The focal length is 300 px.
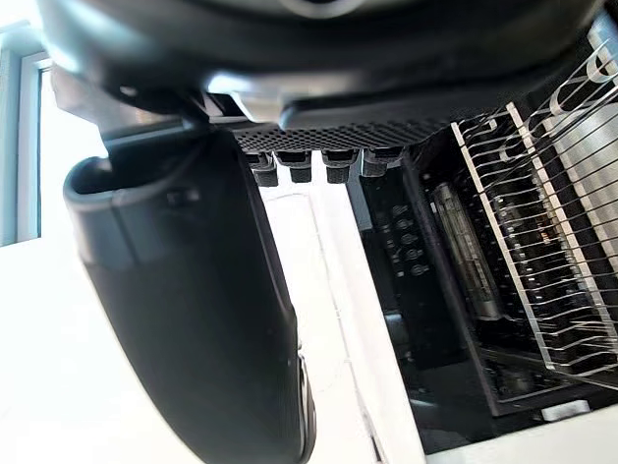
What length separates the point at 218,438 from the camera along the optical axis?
7.0 cm

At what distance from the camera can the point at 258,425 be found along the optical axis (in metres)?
0.072

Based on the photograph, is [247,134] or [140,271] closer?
[140,271]

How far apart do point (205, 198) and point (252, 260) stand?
0.055 ft

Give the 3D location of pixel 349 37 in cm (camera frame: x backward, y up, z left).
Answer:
(-4.3, 2.8, -0.6)

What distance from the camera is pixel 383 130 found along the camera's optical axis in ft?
0.255

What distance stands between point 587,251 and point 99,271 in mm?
639

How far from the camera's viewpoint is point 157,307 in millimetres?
54

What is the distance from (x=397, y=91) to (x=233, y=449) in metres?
0.088

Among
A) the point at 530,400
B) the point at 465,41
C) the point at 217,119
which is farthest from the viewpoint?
the point at 530,400

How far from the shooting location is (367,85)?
1.90 inches

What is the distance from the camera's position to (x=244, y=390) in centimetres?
6.7

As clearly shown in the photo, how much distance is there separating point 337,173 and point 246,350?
0.106 meters

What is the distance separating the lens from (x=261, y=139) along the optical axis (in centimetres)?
8.6

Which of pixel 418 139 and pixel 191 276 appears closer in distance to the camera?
pixel 191 276

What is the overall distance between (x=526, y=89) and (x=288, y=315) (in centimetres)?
6.9

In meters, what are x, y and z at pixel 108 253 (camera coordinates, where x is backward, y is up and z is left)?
(-0.050, -0.004, 0.034)

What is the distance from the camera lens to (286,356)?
0.075 m

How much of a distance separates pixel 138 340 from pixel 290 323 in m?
0.035

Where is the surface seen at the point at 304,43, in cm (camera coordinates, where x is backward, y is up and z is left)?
(-4.4, 2.8, 0.1)

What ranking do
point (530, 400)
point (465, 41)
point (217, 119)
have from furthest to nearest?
point (530, 400) > point (217, 119) > point (465, 41)

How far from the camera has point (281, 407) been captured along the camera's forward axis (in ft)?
0.243

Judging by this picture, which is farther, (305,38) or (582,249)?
(582,249)
